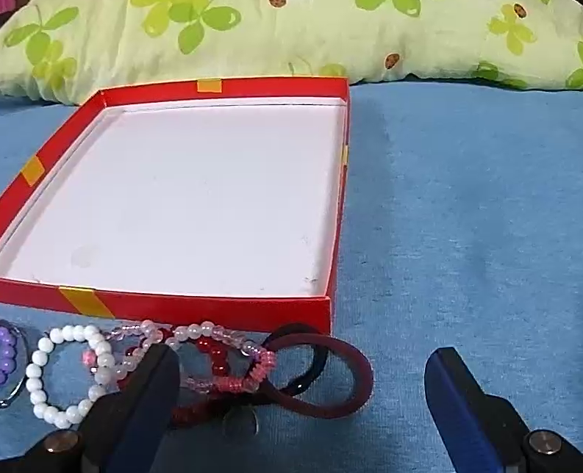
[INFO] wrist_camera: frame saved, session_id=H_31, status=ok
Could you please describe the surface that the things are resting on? They are resting on a blue surface that looks like fabric.
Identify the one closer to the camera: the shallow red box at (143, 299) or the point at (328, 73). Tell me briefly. Should be the shallow red box at (143, 299).
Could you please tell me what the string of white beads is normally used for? Wearing as jewellery
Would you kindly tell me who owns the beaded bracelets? The photo can't show that
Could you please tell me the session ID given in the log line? H_31
